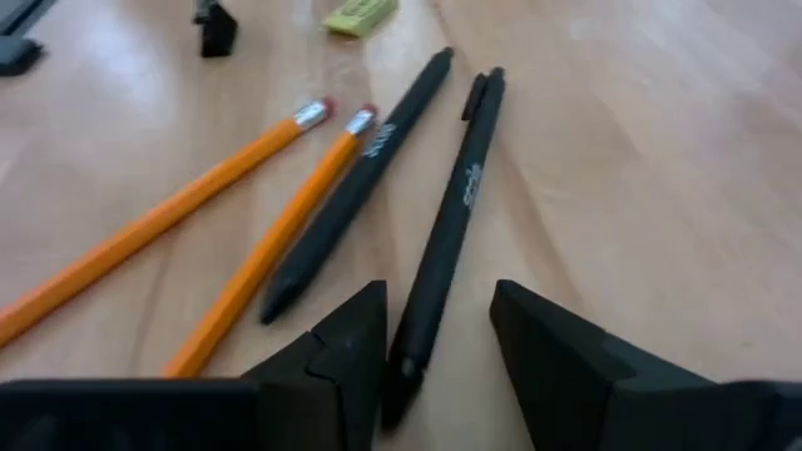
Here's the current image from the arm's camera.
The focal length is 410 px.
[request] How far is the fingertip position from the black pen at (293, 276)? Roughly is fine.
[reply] 4 cm.
